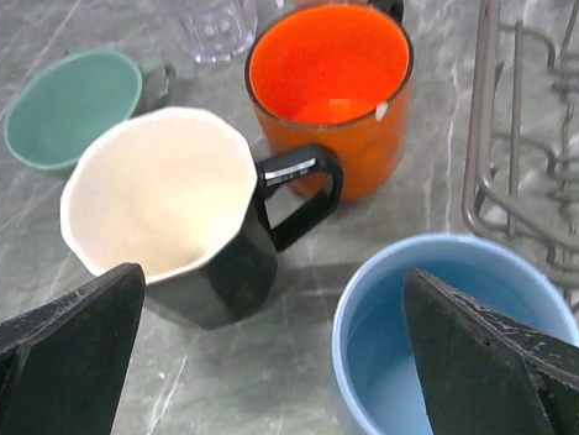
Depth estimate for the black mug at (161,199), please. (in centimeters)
24.5 centimeters
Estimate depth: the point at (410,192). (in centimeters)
30.6 centimeters
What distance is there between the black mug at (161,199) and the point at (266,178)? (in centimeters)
6.6 centimeters
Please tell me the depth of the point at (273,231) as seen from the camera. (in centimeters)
25.1 centimeters
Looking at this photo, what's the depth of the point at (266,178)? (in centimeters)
20.9 centimeters
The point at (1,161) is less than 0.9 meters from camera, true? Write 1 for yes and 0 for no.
1
